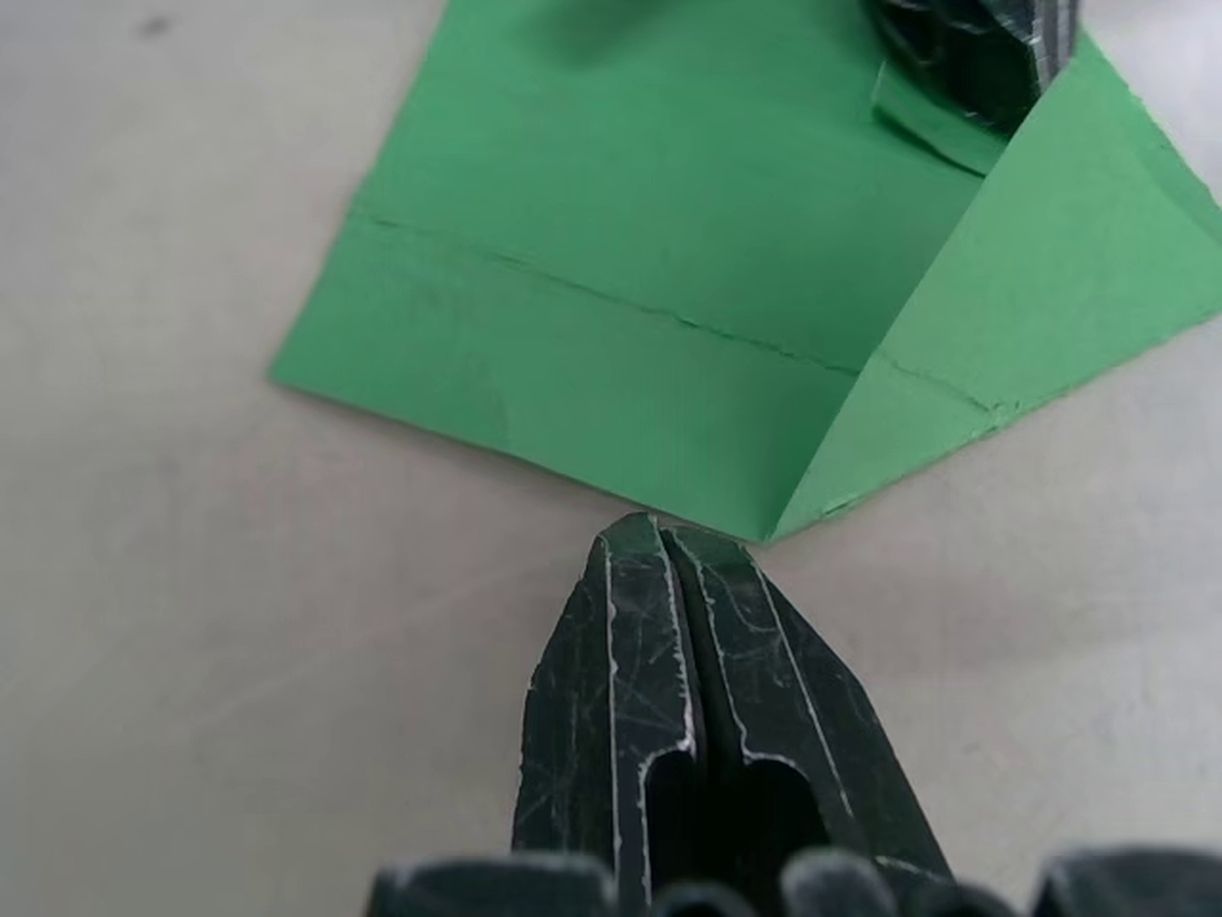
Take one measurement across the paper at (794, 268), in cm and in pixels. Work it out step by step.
Actual size: about 13.9 cm
Edges: (363, 186), (1160, 338)
Size in pixels = sqrt((1160 - 363)^2 + (338 - 186)^2) = 811 px
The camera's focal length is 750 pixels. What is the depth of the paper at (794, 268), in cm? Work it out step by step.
Depth = focal length * actual size / size in pixels = 750 * 13.9 / 811 = 12.9 cm
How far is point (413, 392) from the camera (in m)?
0.118
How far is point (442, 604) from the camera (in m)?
0.110
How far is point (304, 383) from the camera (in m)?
0.119
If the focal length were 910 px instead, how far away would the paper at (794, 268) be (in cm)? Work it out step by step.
Depth = focal length * actual size / size in pixels = 910 * 13.9 / 811 = 15.6 cm
